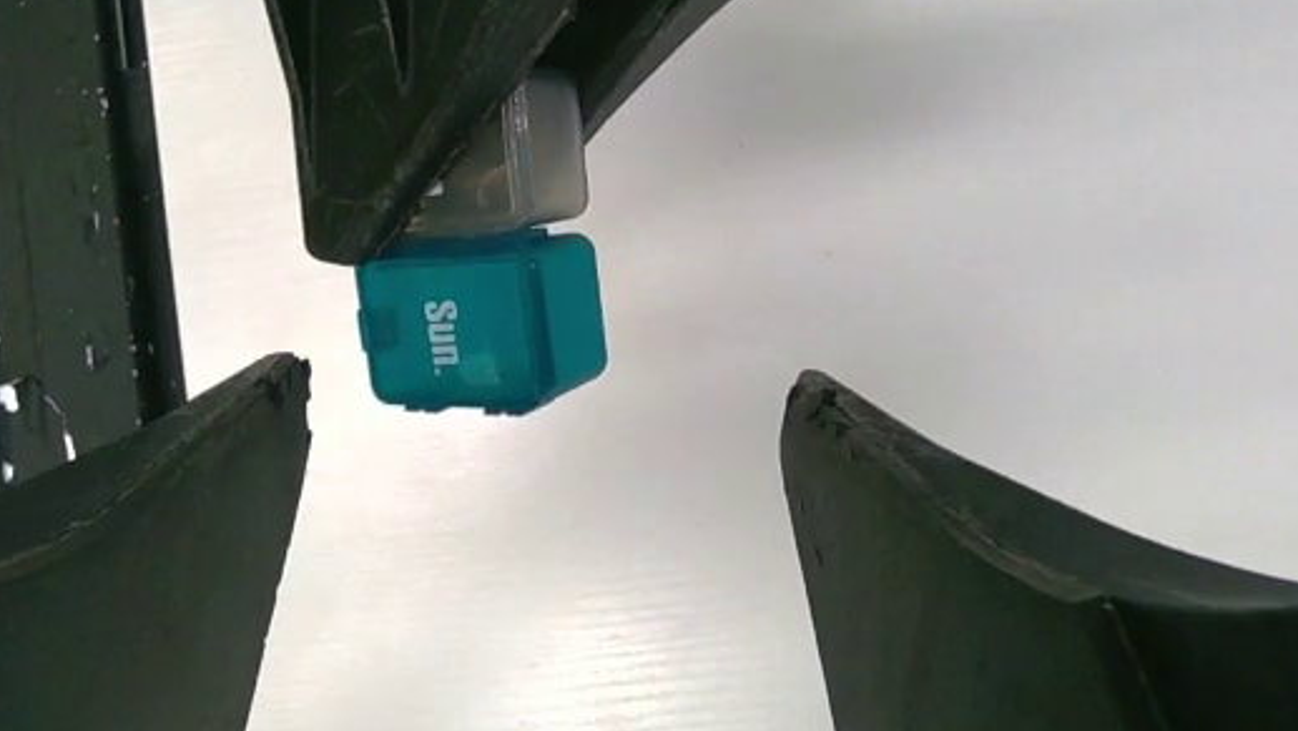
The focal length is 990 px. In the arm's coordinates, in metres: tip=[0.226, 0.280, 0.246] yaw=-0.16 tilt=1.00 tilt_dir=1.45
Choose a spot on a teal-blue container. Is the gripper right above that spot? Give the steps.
Teal-blue container: pixel (490, 320)
Spot straight below the gripper: (543, 386)
Gap right in the picture ≈ -0.009 m
Gap up in the picture ≈ 0.011 m
Picture right, in the arm's axes = (cos(yaw), sin(yaw)) = (cos(-0.16), sin(-0.16)) = (0.987, -0.159)
Picture up, in the arm's axes = (-sin(yaw), cos(yaw)) = (0.159, 0.987)
Move = gap right · picture right + gap up · picture up = -0.009 · (0.987, -0.159) + 0.011 · (0.159, 0.987) = (-0.007, 0.012) m
New position = tip + move = (0.226, 0.280) + (-0.007, 0.012) = (0.219, 0.292) m
Distance to move = √((-0.007)² + 0.012²) = 0.014 m
Lined up (within 0.02 m)? 0.014 < 0.02, so yes
